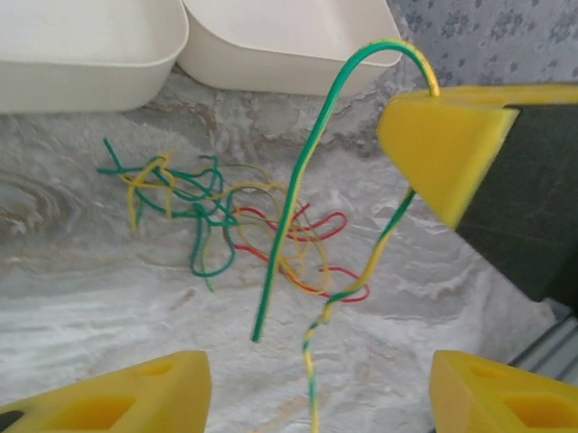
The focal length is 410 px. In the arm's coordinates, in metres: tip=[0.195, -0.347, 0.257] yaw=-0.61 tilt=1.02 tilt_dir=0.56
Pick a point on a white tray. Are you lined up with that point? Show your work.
White tray: pixel (72, 40)
Where the gripper would land if lowered vertically: (131, 403)
Gap right in the image ≈ -0.103 m
Gap up in the image ≈ 0.278 m
Image right, in the arm's axes = (cos(yaw), sin(yaw)) = (cos(-0.61), sin(-0.61)) = (0.820, -0.573)
Image up, in the arm's axes = (-sin(yaw), cos(yaw)) = (0.573, 0.820)
Move = gap right · image right + gap up · image up = -0.103 · (0.820, -0.573) + 0.278 · (0.573, 0.820) = (0.075, 0.287) m
Goal = tip + move = (0.195, -0.347) + (0.075, 0.287) = (0.270, -0.060) m
Distance to move = √(0.075² + 0.287²) = 0.297 m
Lined up (within 0.02 m)? 0.297 ≥ 0.02, so no
